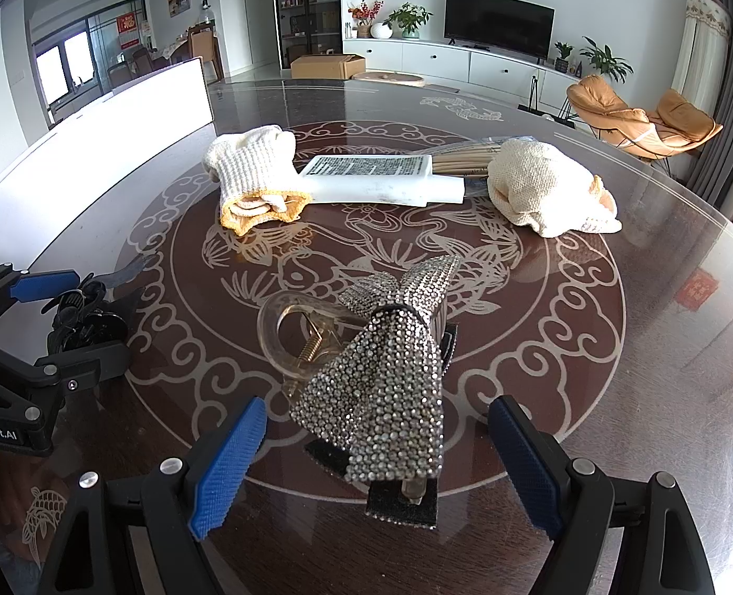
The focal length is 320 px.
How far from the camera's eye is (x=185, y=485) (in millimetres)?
59

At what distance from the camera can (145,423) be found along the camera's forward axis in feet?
0.363

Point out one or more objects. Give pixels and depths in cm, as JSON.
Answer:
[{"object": "flat white bottle", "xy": [379, 178], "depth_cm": 18.3}, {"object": "rhinestone bow clip", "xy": [390, 372], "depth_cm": 8.0}]

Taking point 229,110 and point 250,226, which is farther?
point 229,110

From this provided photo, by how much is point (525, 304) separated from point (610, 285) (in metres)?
0.070

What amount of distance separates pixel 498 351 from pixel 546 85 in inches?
103.46

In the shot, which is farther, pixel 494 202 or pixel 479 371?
pixel 494 202

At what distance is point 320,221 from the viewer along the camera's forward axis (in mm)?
191

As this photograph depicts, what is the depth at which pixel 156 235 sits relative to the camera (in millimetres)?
195

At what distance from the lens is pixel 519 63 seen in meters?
1.750

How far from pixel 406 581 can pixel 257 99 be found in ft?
1.843

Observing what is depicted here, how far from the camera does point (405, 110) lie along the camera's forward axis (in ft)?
1.095

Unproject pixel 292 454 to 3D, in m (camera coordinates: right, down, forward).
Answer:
(-0.027, 0.057, 0.106)

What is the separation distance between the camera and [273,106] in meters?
0.376

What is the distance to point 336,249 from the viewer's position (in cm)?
17.4

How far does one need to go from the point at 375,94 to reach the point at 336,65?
8.122 feet

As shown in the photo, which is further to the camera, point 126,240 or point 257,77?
point 257,77

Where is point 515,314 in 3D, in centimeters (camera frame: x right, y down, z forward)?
(7.1, 0.8, 14.3)
